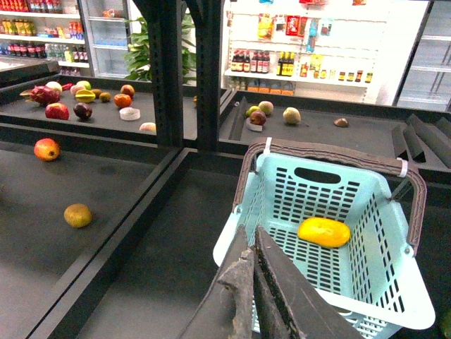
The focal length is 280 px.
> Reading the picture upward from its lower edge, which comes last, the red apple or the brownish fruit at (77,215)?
the red apple
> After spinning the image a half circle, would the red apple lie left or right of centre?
right
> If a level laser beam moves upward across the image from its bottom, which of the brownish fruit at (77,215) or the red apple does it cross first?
the brownish fruit
